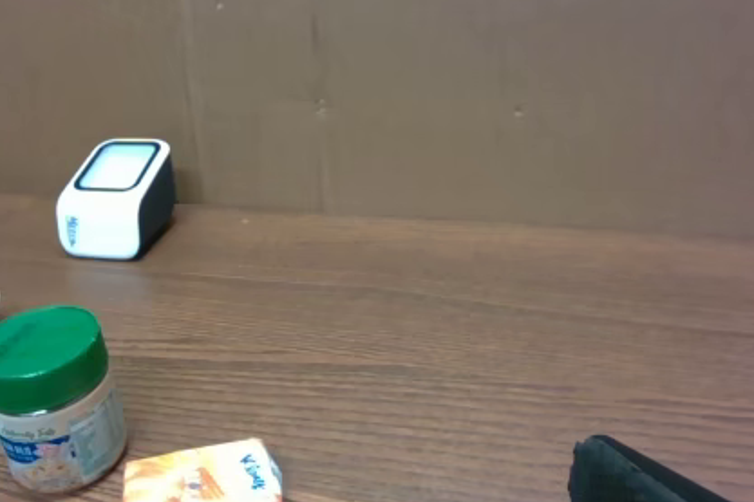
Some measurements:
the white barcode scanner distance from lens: 55.8 centimetres
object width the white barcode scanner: 11.4 centimetres
